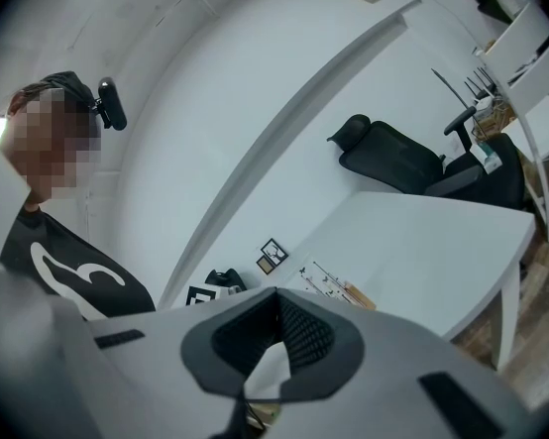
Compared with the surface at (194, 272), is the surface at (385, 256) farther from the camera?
No.
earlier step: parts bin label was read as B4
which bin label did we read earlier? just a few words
bin label B4
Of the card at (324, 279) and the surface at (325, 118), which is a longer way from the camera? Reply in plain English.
The surface at (325, 118), I'd say.
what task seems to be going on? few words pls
unclear, maybe setting up the gripper
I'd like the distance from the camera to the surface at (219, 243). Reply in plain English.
The surface at (219, 243) sits about 1353 millimetres away.
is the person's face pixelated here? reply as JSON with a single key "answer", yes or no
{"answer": "yes"}
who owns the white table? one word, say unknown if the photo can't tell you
unknown
